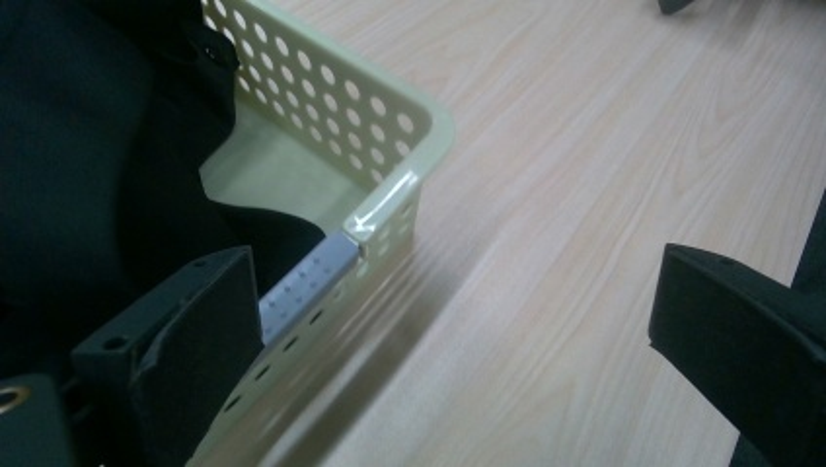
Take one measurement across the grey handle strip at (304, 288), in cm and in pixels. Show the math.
Real size ~ 1.1 cm
Opposite edges: (288, 273), (315, 299)
Size in pixels = sqrt((315 - 288)**2 + (299 - 273)**2) = 37 px
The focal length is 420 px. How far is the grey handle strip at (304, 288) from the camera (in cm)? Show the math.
Distance = focal length * real size / size in pixels = 420 * 1.1 / 37 = 12.5 cm
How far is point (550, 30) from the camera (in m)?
0.33
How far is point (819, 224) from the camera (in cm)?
25.9
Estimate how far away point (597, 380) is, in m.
0.20
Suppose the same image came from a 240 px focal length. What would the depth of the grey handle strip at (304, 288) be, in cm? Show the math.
Distance = focal length * real size / size in pixels = 240 * 1.1 / 37 = 7.1 cm
